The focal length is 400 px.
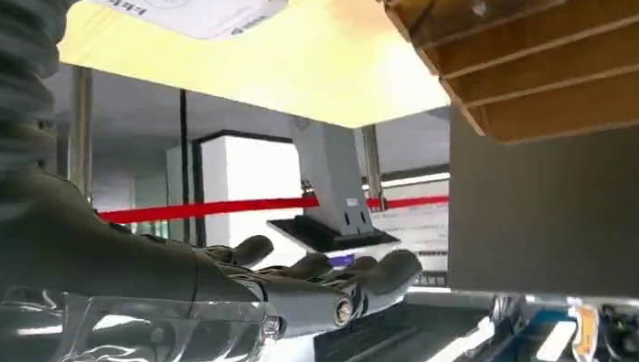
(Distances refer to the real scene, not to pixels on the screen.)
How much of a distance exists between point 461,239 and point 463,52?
0.592ft

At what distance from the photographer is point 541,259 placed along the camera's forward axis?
0.28 metres

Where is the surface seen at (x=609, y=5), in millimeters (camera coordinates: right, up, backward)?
(113, 69, -150)

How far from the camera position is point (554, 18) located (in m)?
0.16

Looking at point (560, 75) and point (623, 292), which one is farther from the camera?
point (623, 292)

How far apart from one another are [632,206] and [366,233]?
1.37m

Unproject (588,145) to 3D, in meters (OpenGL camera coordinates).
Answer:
(0.201, 0.026, -0.292)

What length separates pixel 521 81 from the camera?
191 mm

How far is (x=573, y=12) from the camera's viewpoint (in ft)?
0.52

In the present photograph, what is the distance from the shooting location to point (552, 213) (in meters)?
0.29

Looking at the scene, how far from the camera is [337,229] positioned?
1.55 m

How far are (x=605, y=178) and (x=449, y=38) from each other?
20.4 cm

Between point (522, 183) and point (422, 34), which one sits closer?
point (422, 34)

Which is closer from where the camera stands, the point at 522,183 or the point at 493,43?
the point at 493,43

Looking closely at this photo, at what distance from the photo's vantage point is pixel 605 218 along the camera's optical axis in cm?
27.0

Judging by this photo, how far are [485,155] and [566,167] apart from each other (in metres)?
0.06

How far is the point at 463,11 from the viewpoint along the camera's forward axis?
144 millimetres

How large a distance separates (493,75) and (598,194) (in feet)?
0.48

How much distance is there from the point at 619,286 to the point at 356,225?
1385mm

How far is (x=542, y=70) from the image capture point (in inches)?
7.30

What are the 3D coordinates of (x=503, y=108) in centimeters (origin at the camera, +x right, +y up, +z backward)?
(10.3, 4.1, -22.1)
